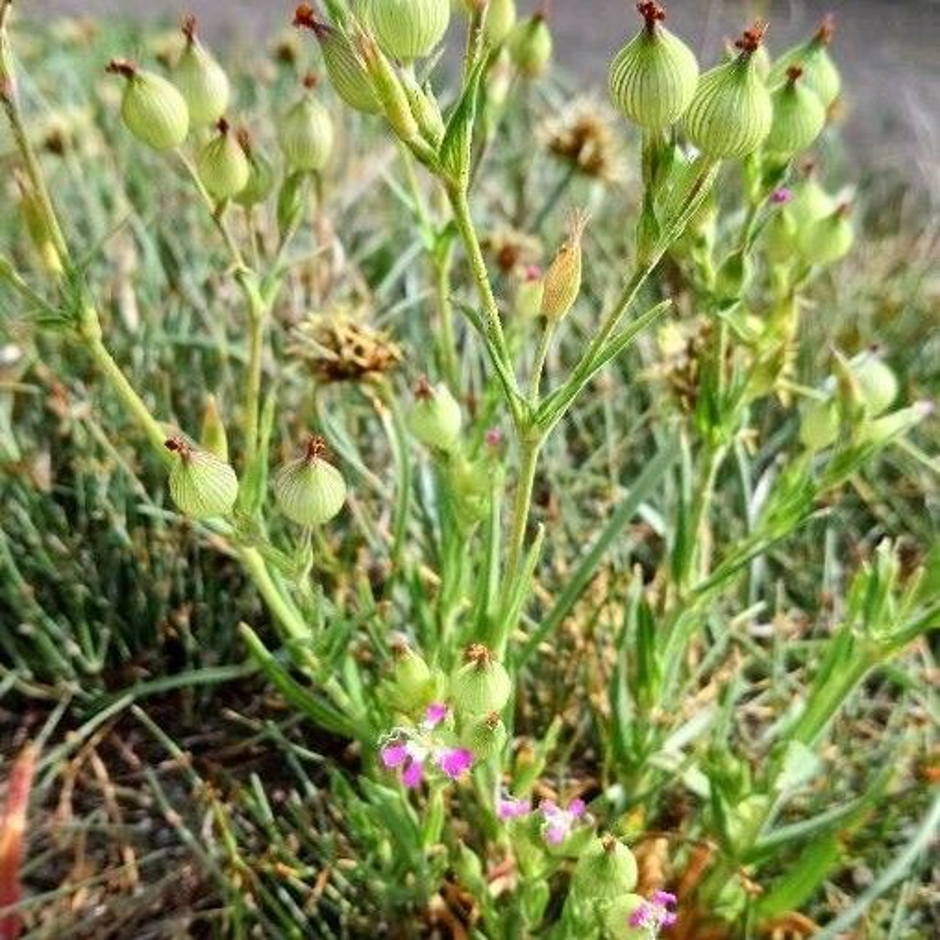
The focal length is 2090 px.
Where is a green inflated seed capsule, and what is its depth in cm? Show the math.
Pixel: (731, 106)
Opposite edges: (715, 158), (757, 24)
Apparent span = sqrt((757 - 715)^2 + (158 - 24)^2) = 140 px
Physical span ≈ 1.5 cm
Depth = focal length * physical span / apparent span = 2090 * 1.5 / 140 = 22.4 cm
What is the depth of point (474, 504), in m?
0.272
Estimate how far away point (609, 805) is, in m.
0.291
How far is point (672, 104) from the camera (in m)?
0.222
